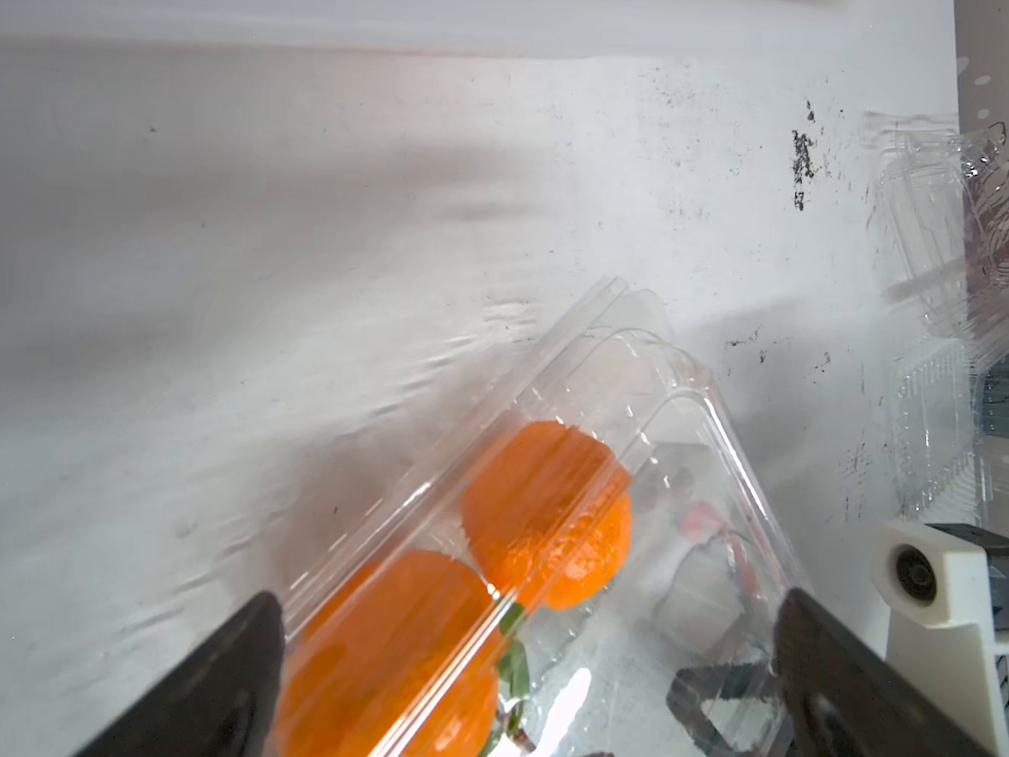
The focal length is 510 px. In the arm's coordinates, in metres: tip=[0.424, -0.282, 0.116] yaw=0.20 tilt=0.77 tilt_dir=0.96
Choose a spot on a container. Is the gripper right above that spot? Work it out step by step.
Container: pixel (632, 680)
Where the gripper would land: (364, 491)
Error right in the picture ≈ 0.131 m
Error up in the picture ≈ -0.106 m
Picture right, in the arm's axes = (cos(yaw), sin(yaw)) = (cos(0.20), sin(0.20)) = (0.980, 0.199)
Picture up, in the arm's axes = (-sin(yaw), cos(yaw)) = (-0.199, 0.980)
Move = error right * picture right + error up * picture up = 0.131 * (0.980, 0.199) + (-0.106) * (-0.199, 0.980) = (0.149, -0.078) m
Target = tip + move = (0.424, -0.282) + (0.149, -0.078) = (0.573, -0.360) m
Length of the move = sqrt(0.149^2 + (-0.078)^2) = 0.168 m
Lined up (within 0.02 m)? 0.168 >= 0.02, so no
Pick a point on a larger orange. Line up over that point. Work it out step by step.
Larger orange: pixel (547, 538)
Where the gripper would land: (364, 491)
Error right in the picture ≈ 0.044 m
Error up in the picture ≈ -0.011 m
Picture right, in the arm's axes = (cos(yaw), sin(yaw)) = (cos(0.20), sin(0.20)) = (0.980, 0.199)
Picture up, in the arm's axes = (-sin(yaw), cos(yaw)) = (-0.199, 0.980)
Move = error right * picture right + error up * picture up = 0.044 * (0.980, 0.199) + (-0.011) * (-0.199, 0.980) = (0.045, -0.002) m
Target = tip + move = (0.424, -0.282) + (0.045, -0.002) = (0.469, -0.284) m
Length of the move = sqrt(0.045^2 + (-0.002)^2) = 0.045 m
Lined up before the move (within 0.02 m)? 0.045 >= 0.02, so no
